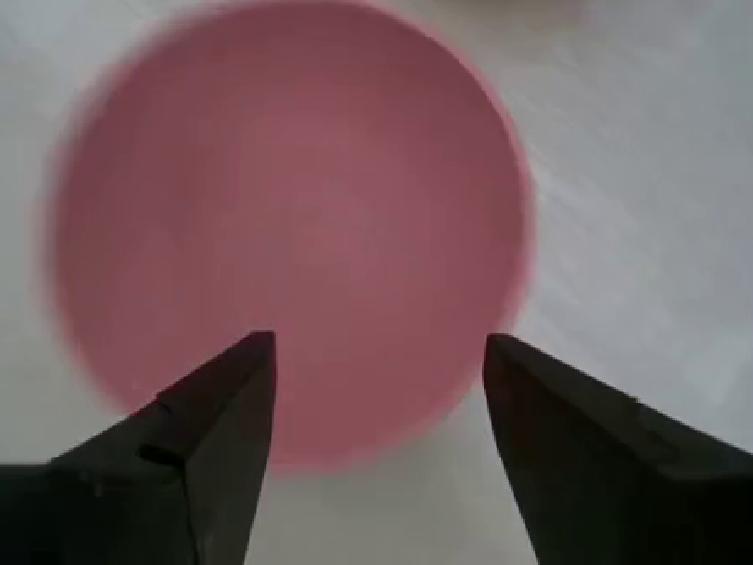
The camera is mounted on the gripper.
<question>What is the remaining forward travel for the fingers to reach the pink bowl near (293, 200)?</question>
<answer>150 millimeters</answer>
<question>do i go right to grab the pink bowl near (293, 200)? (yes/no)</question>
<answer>No</answer>
